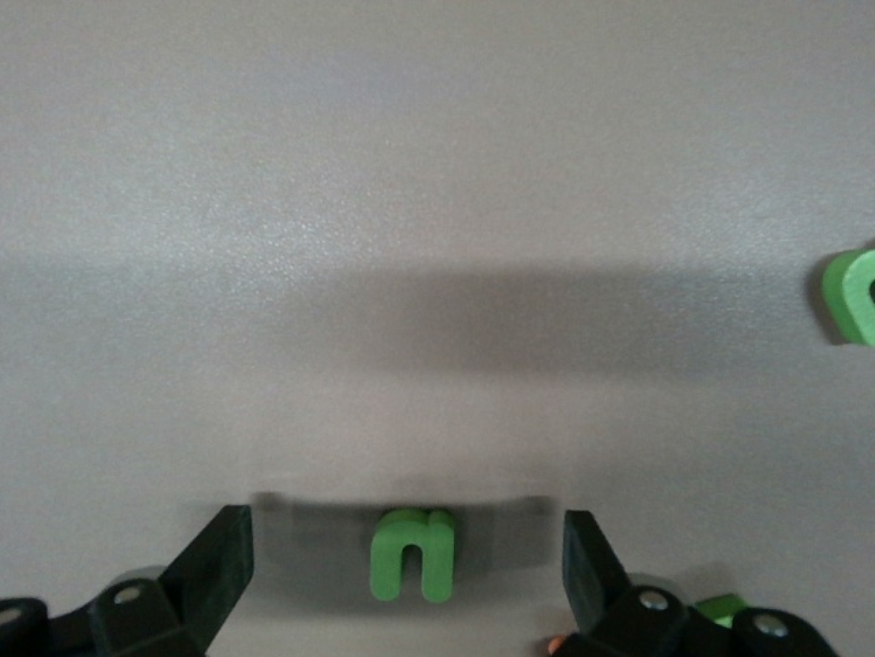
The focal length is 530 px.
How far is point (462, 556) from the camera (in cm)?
15.7
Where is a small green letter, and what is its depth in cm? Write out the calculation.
Position in the image: (849, 277)
Edges: (848, 252), (848, 340)
Size in the image = 340 - 252 = 88 px
True size ≈ 2.4 cm
Distance = focal length × true size / size in the image = 530 × 2.4 / 88 = 14.5 cm
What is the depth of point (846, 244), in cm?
14.7
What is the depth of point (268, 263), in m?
0.148
